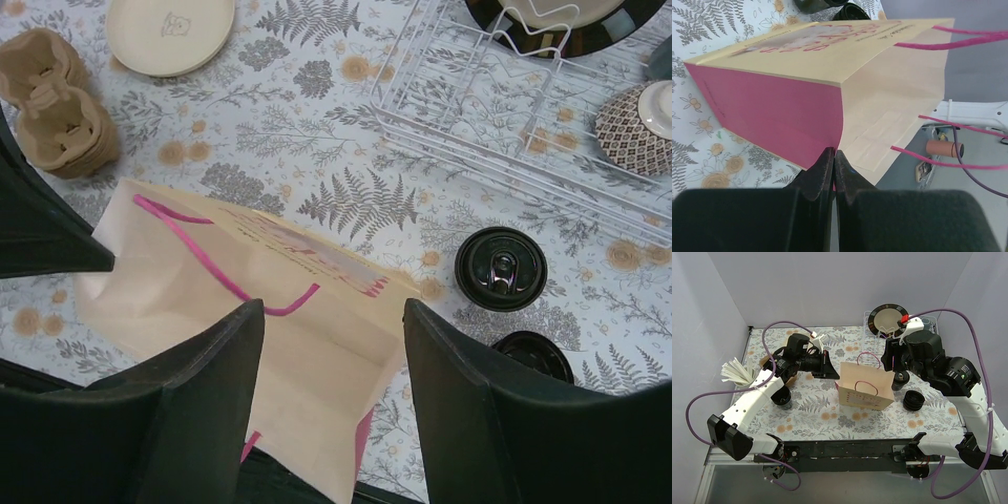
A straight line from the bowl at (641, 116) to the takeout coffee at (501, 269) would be 252 mm long.
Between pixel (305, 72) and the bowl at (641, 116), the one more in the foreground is the bowl at (641, 116).
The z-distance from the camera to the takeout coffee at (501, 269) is 409 mm.
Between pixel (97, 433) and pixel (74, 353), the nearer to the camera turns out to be pixel (97, 433).
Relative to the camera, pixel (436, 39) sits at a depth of 582 mm.
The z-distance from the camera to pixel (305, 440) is 241 mm.
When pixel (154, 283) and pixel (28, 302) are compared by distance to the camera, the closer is pixel (154, 283).
